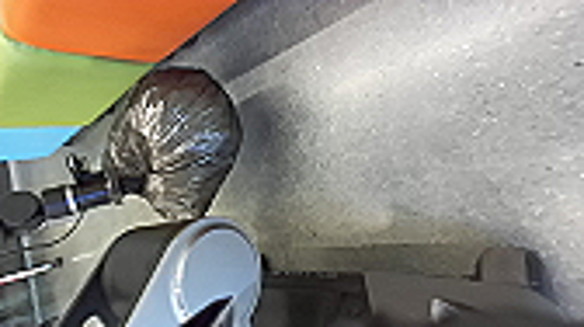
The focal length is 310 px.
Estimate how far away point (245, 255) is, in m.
0.386
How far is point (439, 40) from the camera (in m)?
0.530
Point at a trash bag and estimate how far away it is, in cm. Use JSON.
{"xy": [175, 133], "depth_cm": 58.3}
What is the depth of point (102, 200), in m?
0.620
